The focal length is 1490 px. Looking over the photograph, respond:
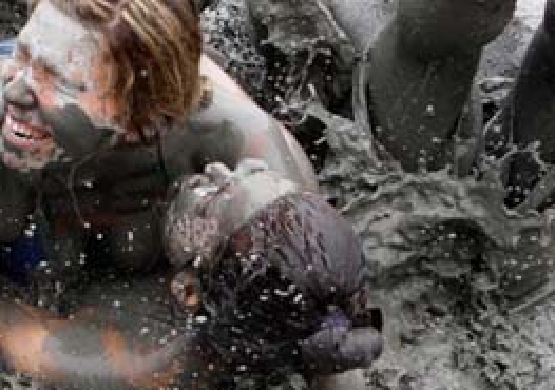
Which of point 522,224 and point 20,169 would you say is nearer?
point 20,169

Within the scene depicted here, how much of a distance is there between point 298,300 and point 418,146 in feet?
5.09

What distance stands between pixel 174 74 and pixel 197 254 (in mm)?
407

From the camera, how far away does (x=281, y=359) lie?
3.23m

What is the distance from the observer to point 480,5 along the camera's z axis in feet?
12.9

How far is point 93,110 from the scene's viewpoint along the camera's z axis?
3.26 metres

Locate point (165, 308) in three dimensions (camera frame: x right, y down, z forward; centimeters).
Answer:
(-27, 28, 364)

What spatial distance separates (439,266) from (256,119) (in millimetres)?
1128

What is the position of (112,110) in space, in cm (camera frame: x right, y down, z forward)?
(-36, -19, 328)

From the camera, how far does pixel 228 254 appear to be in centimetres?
309

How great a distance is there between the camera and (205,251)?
3.17 metres

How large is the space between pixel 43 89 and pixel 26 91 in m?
0.04

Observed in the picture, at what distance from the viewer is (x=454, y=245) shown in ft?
14.7

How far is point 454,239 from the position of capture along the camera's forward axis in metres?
4.46

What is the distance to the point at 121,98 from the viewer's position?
3271 mm

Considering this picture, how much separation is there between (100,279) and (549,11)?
4.75 ft

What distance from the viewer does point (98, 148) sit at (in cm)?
337

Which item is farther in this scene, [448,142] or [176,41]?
[448,142]

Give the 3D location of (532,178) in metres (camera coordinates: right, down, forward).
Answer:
(0.77, -0.05, 4.59)

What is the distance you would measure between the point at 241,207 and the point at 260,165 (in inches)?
6.7

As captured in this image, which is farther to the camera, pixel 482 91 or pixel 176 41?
pixel 482 91
